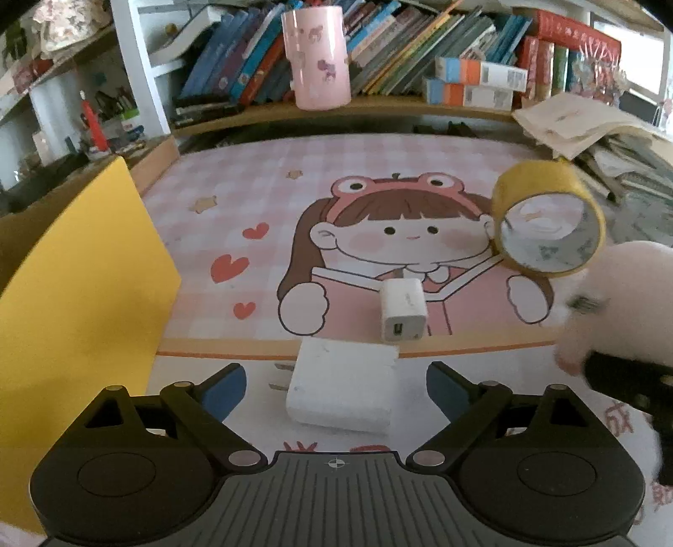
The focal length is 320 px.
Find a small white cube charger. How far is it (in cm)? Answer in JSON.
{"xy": [402, 309], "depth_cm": 17.0}
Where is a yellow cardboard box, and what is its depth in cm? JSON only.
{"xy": [80, 286], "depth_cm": 12.2}
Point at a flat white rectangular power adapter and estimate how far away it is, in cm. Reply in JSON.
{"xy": [343, 389], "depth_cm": 14.0}
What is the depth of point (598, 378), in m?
0.089
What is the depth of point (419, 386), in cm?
16.5
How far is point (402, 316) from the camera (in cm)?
16.8
